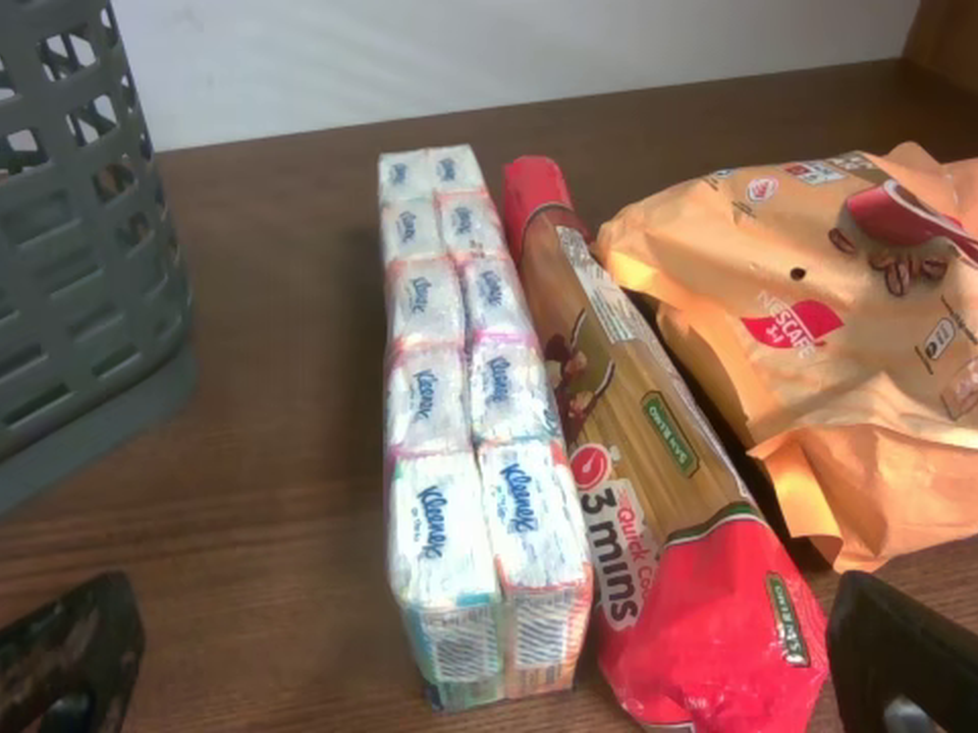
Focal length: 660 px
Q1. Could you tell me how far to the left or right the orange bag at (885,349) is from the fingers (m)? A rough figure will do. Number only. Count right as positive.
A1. +0.14

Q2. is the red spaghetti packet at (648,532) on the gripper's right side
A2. yes

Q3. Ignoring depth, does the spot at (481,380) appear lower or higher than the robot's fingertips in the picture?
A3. higher

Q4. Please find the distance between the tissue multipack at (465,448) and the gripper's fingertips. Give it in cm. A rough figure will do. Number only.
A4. 12

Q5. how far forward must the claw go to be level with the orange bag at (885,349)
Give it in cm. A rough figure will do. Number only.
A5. 15

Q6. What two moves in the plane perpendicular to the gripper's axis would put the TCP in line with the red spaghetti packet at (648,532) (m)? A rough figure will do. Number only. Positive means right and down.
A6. (+0.05, +0.07)

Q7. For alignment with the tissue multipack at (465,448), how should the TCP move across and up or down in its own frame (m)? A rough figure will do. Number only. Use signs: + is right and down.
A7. (-0.01, +0.04)

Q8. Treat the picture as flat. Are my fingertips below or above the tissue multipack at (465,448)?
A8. below

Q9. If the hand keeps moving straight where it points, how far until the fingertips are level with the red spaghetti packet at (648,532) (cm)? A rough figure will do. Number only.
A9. 11

